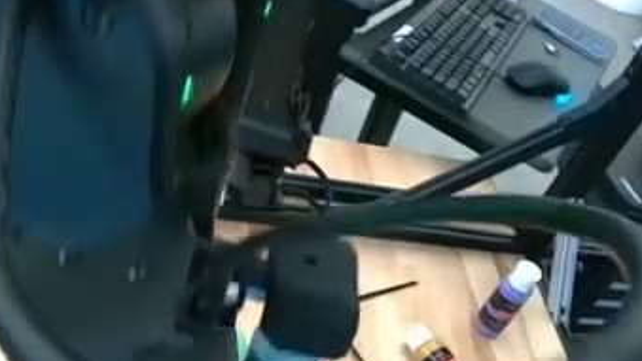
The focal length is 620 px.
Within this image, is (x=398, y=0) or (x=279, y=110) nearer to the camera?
(x=279, y=110)

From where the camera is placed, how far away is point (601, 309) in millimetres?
853

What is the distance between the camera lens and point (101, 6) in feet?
0.394

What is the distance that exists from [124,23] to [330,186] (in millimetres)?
631

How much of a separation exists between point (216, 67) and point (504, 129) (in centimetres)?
78.3

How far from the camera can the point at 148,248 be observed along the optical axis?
0.188 meters

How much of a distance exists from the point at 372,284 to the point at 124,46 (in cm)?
57.7

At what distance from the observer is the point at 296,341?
0.788 ft

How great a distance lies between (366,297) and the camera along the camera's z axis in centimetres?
65.8

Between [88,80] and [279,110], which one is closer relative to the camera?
[88,80]

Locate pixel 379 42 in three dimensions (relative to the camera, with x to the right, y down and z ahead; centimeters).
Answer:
(8.7, -20.0, 92.4)

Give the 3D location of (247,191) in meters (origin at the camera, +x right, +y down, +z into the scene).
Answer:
(-0.079, 0.014, 0.673)

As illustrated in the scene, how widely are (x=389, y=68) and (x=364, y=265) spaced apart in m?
0.326

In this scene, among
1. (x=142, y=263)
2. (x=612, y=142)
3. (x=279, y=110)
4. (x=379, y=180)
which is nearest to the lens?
(x=142, y=263)

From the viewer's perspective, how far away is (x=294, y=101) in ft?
1.956

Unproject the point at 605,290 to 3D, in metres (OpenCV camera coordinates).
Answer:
(0.399, 0.154, 0.830)

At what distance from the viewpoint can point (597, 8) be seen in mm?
3736

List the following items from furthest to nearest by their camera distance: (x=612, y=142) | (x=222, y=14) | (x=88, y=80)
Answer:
(x=612, y=142), (x=222, y=14), (x=88, y=80)

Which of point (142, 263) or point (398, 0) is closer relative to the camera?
point (142, 263)

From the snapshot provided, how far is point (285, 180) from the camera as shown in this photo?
73.1cm

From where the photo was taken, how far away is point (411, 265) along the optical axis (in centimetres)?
71.1

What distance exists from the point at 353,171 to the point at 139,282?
2.063ft

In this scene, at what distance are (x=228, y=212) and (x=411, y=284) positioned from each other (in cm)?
22.2
